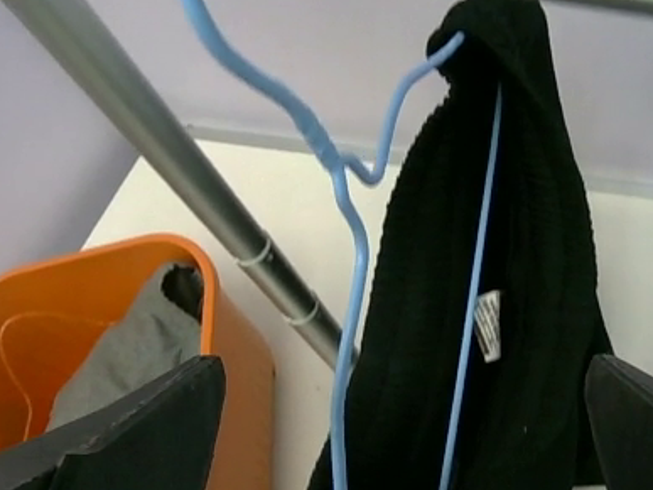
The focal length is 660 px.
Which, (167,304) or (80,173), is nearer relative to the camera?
(167,304)

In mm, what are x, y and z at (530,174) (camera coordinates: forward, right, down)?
(295, 93, -32)

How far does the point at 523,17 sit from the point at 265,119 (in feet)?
1.897

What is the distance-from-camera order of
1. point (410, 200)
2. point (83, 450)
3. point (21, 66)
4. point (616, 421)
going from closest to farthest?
point (83, 450) → point (616, 421) → point (410, 200) → point (21, 66)

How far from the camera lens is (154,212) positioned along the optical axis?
0.875m

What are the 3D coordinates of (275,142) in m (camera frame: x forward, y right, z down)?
(0.864, -0.062, -0.129)

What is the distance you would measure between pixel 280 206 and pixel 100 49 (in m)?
0.569

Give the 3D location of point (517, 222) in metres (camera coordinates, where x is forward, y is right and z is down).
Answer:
(0.303, 0.089, -0.011)

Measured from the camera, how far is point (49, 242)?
2.963 ft

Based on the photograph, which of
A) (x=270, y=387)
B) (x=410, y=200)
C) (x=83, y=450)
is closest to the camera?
(x=83, y=450)

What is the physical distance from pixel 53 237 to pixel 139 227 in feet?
0.404

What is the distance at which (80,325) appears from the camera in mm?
702

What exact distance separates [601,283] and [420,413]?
390 mm

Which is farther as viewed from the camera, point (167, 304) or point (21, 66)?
point (21, 66)

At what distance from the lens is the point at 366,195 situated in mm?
761

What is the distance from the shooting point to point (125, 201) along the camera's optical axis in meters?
0.907

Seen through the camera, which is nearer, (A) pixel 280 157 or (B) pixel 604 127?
(B) pixel 604 127

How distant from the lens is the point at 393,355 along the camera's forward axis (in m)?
0.285

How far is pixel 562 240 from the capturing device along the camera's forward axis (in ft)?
0.970

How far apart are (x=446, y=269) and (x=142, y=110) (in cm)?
14.0

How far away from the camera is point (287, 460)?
24.26 inches

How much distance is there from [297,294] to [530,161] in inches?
5.87

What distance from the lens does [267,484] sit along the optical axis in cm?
58.6
